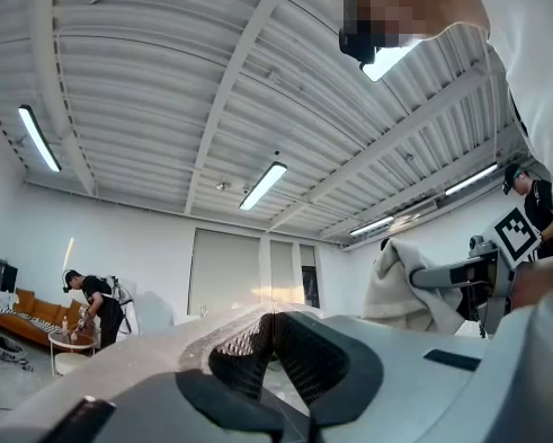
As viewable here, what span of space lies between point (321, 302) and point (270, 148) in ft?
13.81

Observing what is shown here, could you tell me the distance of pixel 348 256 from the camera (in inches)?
219.71

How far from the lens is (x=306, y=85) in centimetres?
136.0

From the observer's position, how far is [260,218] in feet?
13.11

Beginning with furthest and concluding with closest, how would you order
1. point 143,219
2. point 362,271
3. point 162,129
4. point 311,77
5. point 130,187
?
point 362,271
point 143,219
point 130,187
point 162,129
point 311,77

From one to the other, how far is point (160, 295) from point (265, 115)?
3.34 metres

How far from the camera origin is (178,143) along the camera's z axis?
1862 millimetres

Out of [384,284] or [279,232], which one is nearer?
[384,284]

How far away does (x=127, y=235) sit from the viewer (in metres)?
2.56

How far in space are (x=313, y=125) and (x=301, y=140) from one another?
253mm

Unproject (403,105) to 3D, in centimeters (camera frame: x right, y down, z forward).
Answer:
(148.6, -134.6, 147.6)

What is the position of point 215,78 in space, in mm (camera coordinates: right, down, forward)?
(-553, -1323, 1235)

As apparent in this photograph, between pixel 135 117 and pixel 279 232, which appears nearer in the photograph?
pixel 135 117

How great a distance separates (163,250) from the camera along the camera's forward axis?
9.454ft

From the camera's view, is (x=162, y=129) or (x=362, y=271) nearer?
(x=162, y=129)

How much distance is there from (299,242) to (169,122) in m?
4.09

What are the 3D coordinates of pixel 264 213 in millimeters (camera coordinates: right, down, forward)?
(-279, -179, 3809)

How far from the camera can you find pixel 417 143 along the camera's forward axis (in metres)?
2.00

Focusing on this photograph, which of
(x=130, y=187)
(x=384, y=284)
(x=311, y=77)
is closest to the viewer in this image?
(x=384, y=284)

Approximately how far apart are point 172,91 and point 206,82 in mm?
363

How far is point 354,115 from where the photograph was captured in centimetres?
167.1

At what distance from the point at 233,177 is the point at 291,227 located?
2382mm

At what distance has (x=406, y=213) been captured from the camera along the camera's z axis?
12.281ft
